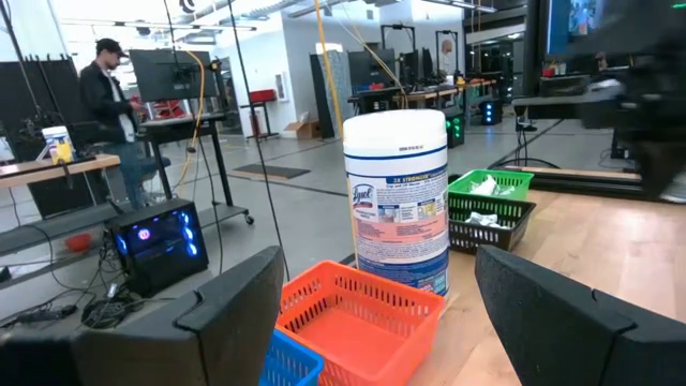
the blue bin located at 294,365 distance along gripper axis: 11.4 cm
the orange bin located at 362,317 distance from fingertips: 29.0 cm
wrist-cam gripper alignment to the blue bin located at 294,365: left 5.1 cm, then down 16.2 cm
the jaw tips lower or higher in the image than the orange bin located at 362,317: higher
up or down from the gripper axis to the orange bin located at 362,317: down
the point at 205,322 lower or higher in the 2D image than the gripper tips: lower
